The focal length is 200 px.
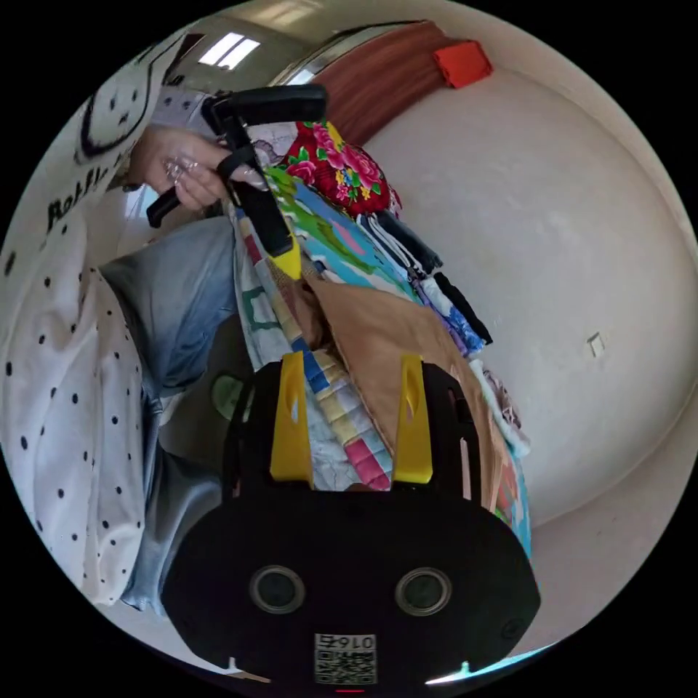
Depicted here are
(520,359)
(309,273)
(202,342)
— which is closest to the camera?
(309,273)

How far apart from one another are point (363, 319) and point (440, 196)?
4.420 ft

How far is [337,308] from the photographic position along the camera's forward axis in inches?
11.19

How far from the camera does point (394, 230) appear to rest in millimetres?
842

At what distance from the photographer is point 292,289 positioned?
0.976 feet

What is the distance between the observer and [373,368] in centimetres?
26.9

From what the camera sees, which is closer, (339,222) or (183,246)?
(183,246)

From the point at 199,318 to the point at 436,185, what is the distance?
1.528 m

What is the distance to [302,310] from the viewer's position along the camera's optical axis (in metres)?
0.290

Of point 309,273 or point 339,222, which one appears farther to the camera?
point 339,222

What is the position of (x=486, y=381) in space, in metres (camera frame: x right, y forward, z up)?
(0.587, 0.782, -0.111)

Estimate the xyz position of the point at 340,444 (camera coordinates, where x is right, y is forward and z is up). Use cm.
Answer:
(-1.6, 25.7, -11.7)

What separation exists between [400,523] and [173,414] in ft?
2.643

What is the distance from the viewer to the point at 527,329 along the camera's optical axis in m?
0.921

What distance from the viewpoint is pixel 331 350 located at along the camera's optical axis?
0.914 feet

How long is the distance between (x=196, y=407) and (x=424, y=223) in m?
1.556

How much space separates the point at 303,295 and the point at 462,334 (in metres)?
0.728

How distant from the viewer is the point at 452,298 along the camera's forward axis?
837 millimetres

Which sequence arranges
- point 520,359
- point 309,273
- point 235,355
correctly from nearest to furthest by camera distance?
point 309,273 → point 235,355 → point 520,359

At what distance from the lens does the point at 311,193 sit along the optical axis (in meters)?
0.584

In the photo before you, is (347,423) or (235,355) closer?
(347,423)

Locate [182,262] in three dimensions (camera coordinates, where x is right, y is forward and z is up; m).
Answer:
(-0.298, 0.265, 0.163)

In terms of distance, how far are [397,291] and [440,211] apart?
3.188 feet
